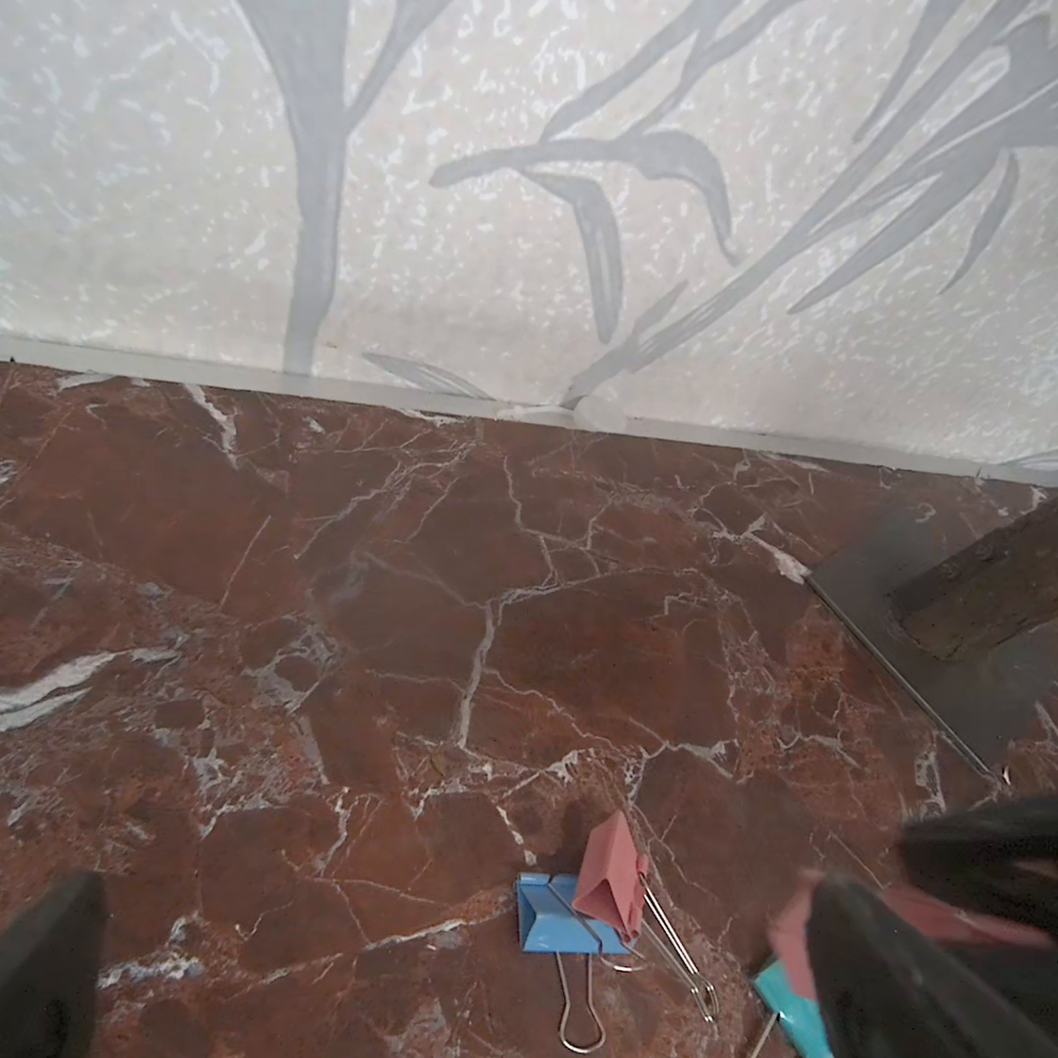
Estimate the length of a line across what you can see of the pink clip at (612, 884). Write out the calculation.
True span ≈ 4.4 cm
Edge pixels: (605, 923), (626, 820)
Apparent span = √((626 − 605)² + (923 − 820)²) = 105 px
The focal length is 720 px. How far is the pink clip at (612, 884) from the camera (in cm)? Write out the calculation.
Depth = focal length × true span / apparent span = 720 × 4.4 / 105 = 30.2 cm
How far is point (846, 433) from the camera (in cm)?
62.4
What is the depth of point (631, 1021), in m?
0.296
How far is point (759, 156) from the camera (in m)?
0.423
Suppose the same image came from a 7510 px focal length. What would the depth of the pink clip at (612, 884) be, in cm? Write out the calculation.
Depth = focal length × true span / apparent span = 7510 × 4.4 / 105 = 314.7 cm
